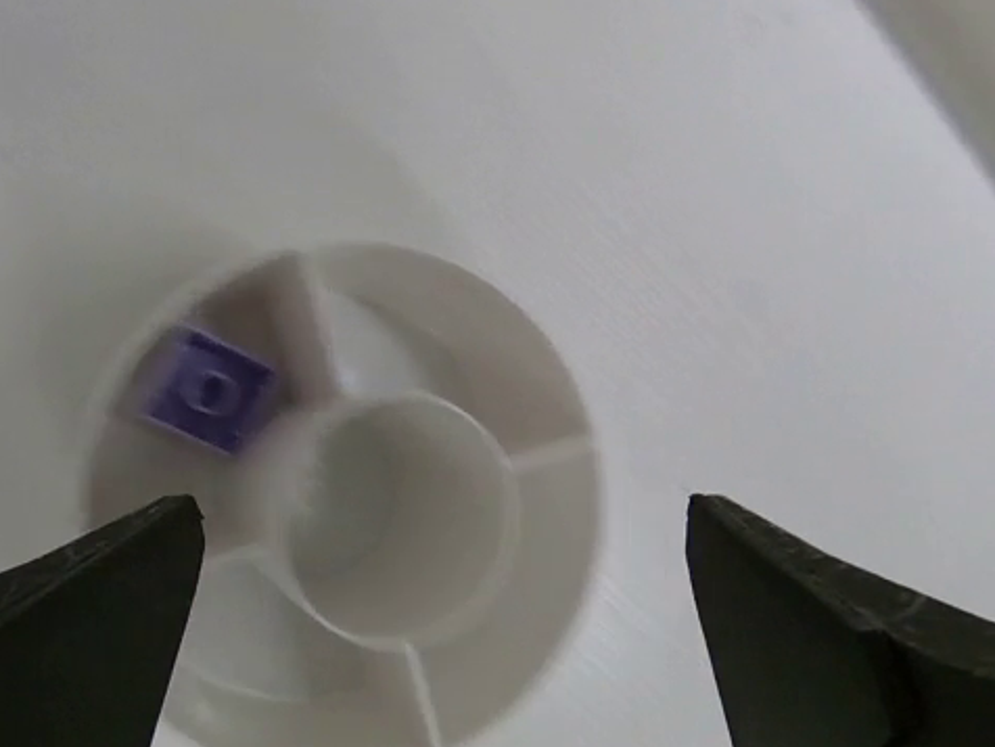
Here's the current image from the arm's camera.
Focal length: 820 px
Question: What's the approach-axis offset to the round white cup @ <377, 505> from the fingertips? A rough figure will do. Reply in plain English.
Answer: The round white cup @ <377, 505> lies ahead of the gripper tips, along the gripper axis, by 3 inches.

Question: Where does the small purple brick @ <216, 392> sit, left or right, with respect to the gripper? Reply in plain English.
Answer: With respect to the fingers, the small purple brick @ <216, 392> is located on the left.

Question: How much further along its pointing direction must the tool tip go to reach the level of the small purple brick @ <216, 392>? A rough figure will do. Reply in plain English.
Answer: Measured along the approach axis, the fingertips are short of the small purple brick @ <216, 392> by 3 inches.

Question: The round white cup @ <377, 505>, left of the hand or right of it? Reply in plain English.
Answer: In the photo, the round white cup @ <377, 505> is found to the left of the gripper.

